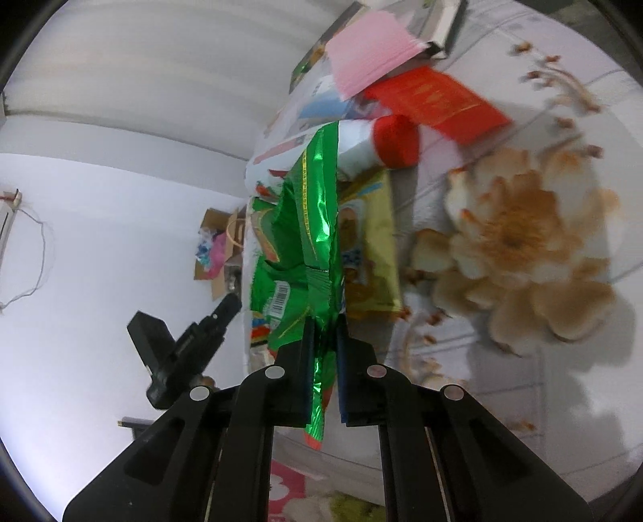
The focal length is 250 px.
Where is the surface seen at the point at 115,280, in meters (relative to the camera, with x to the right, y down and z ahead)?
(-1.281, 0.086, 1.095)

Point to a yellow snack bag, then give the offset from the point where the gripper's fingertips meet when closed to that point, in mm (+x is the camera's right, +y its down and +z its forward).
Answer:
(376, 249), offset (40, -50, 74)

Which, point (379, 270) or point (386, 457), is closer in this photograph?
point (386, 457)

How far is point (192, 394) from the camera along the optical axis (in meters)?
0.061

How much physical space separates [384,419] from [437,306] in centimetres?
12.2

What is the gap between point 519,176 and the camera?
117 mm

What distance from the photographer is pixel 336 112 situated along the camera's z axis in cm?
25.4

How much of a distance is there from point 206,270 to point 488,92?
57.77 inches

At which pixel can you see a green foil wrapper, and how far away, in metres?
(318, 217), 0.102 metres

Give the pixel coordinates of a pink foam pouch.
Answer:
[370,60]

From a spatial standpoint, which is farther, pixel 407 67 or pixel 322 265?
pixel 407 67

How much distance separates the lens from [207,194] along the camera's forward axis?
1.127 metres

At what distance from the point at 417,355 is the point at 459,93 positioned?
0.212m

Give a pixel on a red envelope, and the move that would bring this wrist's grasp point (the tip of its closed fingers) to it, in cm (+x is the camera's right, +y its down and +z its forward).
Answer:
(434, 100), offset (8.6, -17.0, 2.4)

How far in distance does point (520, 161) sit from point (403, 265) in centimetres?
12.5

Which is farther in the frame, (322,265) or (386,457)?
(322,265)

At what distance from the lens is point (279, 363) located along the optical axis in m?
0.088

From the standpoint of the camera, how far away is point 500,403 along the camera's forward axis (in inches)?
4.19

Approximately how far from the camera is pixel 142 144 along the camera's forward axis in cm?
90.4

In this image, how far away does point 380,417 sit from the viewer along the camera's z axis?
62mm

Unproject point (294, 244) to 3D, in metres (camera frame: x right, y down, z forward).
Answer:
(-0.030, -0.020, 0.228)

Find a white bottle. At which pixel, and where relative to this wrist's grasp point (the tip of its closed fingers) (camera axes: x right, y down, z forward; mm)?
(354,141), offset (22, -143, 62)
